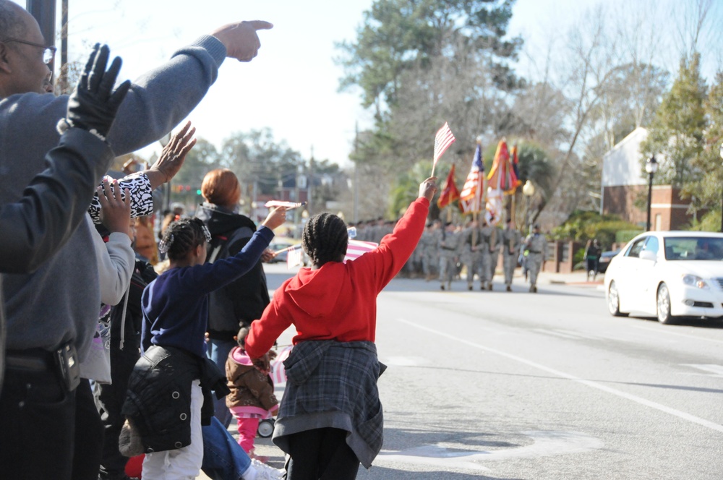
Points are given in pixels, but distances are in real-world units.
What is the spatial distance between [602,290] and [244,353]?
941 inches

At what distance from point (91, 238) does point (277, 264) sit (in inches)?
1915

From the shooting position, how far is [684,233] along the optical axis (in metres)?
16.2

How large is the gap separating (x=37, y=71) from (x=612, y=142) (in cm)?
6647

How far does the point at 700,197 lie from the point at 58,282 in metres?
33.9

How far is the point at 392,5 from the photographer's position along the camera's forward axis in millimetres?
56938

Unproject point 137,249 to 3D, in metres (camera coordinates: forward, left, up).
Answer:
(7.71, 1.95, -0.09)

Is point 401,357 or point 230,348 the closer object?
point 230,348

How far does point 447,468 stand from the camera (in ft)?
19.7

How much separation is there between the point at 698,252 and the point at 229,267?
1324 cm

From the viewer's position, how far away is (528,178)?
43.6 m

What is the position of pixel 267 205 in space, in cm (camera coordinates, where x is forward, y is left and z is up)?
(542, 57, 21)

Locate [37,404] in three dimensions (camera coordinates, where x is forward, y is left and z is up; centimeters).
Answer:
(238, 87, -44)

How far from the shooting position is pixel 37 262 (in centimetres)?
207

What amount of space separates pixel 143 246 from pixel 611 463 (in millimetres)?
4387

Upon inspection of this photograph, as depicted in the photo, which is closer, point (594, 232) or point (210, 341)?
point (210, 341)

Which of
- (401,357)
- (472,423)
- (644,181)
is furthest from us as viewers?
(644,181)

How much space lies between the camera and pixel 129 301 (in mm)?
5480

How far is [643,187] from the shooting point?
50719 mm

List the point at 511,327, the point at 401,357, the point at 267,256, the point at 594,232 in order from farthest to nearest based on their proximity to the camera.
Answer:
1. the point at 594,232
2. the point at 511,327
3. the point at 401,357
4. the point at 267,256

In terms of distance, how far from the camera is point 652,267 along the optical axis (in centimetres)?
1598

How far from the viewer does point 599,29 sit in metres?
49.9

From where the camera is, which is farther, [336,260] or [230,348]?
[230,348]
